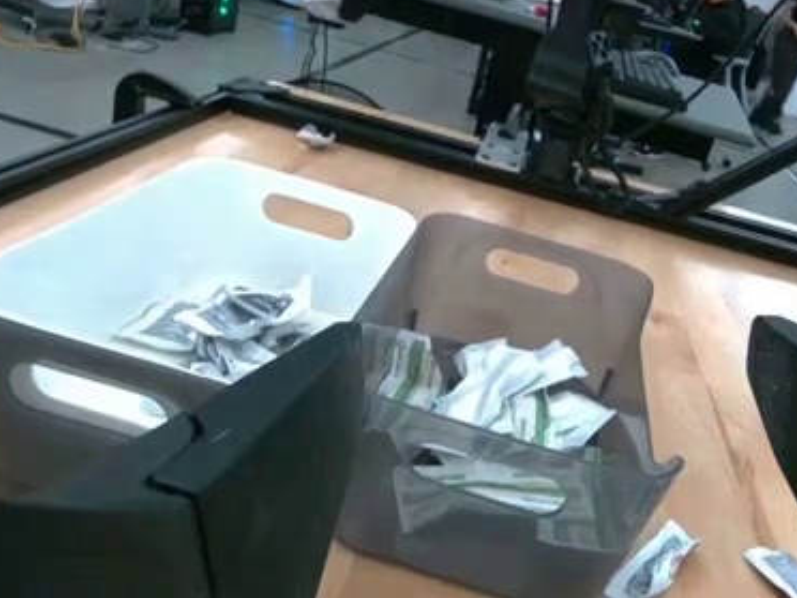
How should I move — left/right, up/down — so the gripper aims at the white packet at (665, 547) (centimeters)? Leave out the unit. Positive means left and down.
(-7.1, 19.4)
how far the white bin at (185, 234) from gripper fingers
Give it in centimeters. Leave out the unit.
34.9
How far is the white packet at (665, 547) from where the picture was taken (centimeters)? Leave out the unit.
31.8
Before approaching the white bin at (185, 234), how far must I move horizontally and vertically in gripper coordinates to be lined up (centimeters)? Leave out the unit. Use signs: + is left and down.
(18.8, 9.0)
